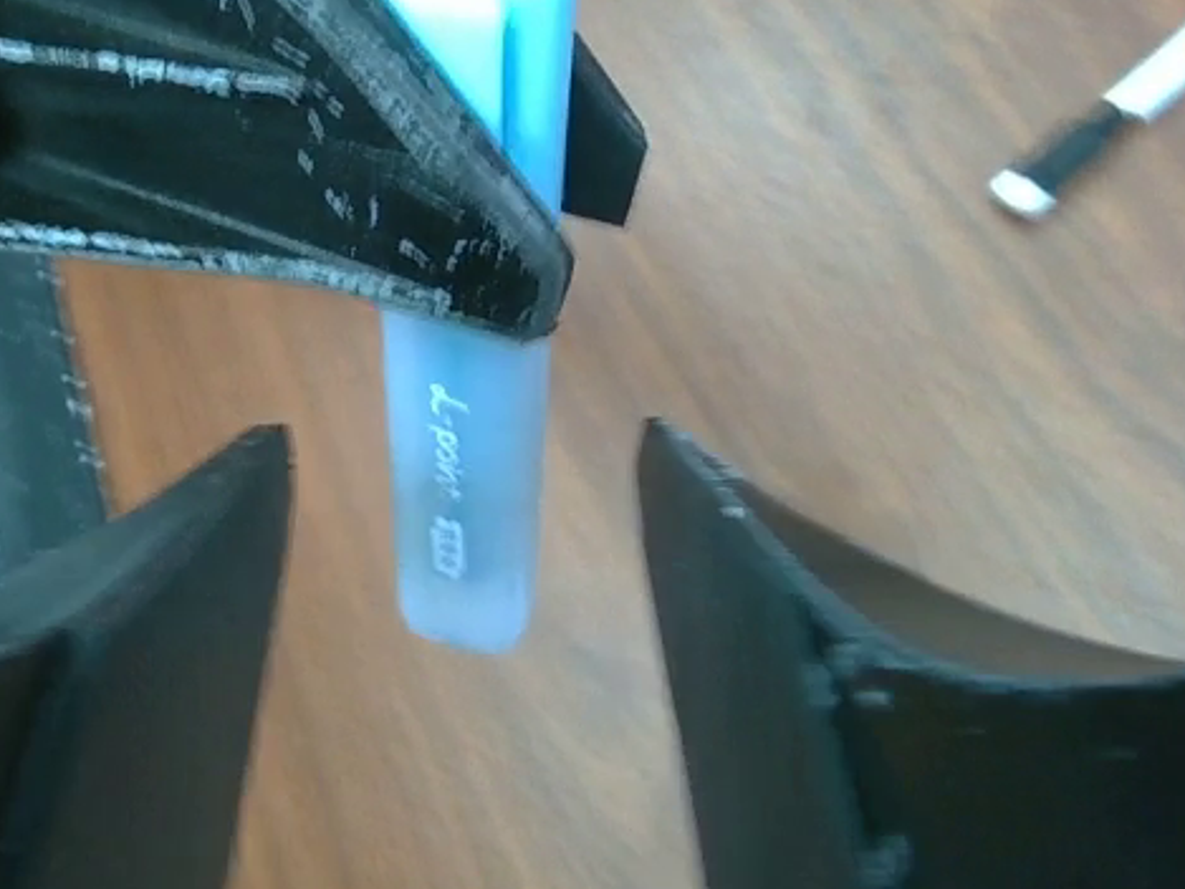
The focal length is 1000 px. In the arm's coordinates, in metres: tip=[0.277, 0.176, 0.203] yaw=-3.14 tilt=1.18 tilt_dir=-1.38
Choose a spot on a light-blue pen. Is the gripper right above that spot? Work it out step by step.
Light-blue pen: at (471, 438)
Where the gripper would land: (460, 445)
Offset right in the image: about 0.010 m
Offset up in the image: about -0.002 m
Image right, in the arm's axes = (cos(yaw), sin(yaw)) = (cos(-3.14), sin(-3.14)) = (-1.000, -0.002)
Image up, in the arm's axes = (-sin(yaw), cos(yaw)) = (0.002, -1.000)
Move = offset right * image right + offset up * image up = 0.010 * (-1.000, -0.002) + (-0.002) * (0.002, -1.000) = (-0.010, 0.002) m
Target = tip + move = (0.277, 0.176) + (-0.010, 0.002) = (0.267, 0.178) m
Length of the move = sqrt((-0.010)^2 + 0.002^2) = 0.010 m
Lined up (within 0.02 m)? 0.010 < 0.02, so yes
